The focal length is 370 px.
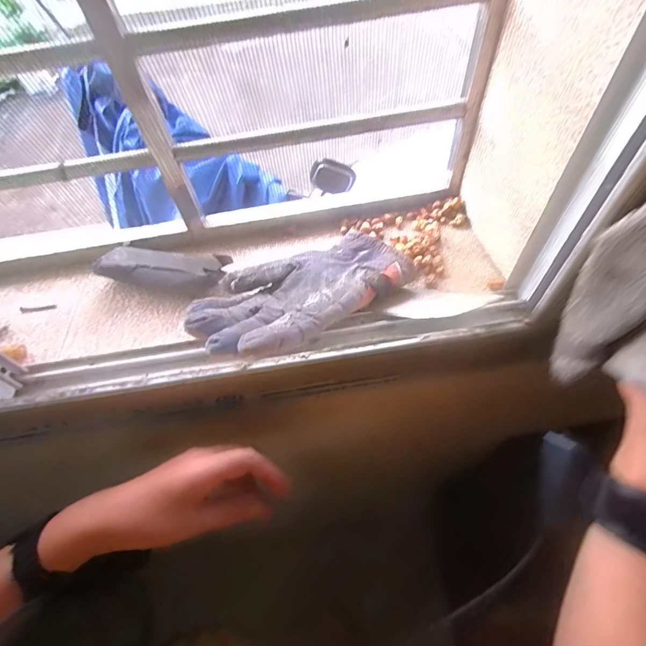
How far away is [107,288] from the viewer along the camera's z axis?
527 mm

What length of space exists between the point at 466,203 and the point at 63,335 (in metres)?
0.578

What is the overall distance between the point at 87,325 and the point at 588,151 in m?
0.566

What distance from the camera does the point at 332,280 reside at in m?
0.419

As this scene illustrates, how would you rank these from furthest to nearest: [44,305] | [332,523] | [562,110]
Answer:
[332,523] → [44,305] → [562,110]

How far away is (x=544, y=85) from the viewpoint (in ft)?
1.109

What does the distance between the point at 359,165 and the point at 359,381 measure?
1157 mm

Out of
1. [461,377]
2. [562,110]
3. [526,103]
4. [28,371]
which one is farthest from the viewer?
[461,377]

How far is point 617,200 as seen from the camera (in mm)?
216

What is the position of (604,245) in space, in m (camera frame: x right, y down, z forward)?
(0.162, -0.044, 0.215)

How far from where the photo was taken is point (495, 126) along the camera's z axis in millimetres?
429

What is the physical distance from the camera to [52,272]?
22.27 inches

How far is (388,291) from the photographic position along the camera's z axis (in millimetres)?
421

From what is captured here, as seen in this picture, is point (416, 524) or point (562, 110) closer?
point (562, 110)

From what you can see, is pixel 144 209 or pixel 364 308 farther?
pixel 144 209

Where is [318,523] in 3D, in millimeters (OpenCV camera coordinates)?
(-12, 587, 1095)

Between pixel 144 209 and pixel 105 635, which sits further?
pixel 144 209

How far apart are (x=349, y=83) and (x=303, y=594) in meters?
1.222

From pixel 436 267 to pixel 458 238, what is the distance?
80 mm

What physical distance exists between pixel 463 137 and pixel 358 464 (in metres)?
0.906

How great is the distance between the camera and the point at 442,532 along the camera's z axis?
0.958 m

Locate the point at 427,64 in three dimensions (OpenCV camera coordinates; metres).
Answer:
(0.186, -0.460, 0.665)

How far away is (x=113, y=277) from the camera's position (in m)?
0.502
